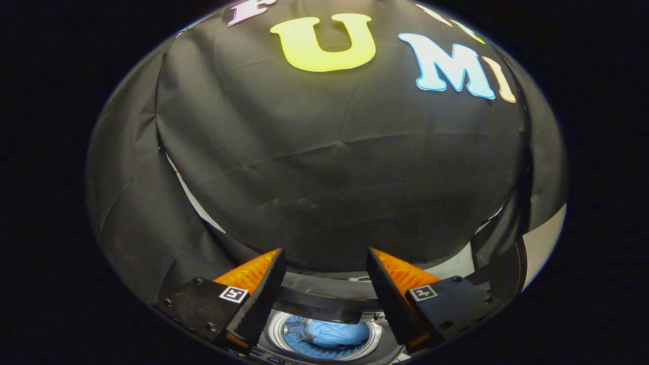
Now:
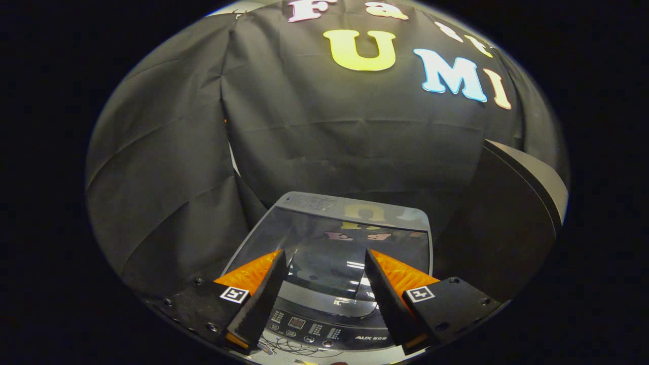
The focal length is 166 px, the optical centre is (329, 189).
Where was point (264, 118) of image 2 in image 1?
[215, 162]
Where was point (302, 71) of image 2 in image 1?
[247, 87]
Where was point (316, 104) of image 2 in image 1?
[274, 132]
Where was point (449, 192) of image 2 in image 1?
[451, 207]
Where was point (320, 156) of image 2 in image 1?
[295, 195]
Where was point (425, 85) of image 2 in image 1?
[420, 82]
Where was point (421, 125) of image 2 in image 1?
[418, 138]
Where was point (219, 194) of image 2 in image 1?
[200, 253]
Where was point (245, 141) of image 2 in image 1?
[204, 192]
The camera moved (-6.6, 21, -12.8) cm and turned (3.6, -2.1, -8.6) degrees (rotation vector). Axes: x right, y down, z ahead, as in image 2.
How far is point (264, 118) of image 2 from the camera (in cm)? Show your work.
Same point in image 1: (215, 162)
Lens distortion: too large to triangulate
Estimated depth ≈ 58.8 cm
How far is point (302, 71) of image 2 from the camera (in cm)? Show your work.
Same point in image 1: (247, 87)
Lens distortion: too large to triangulate
Estimated depth ≈ 51.9 cm
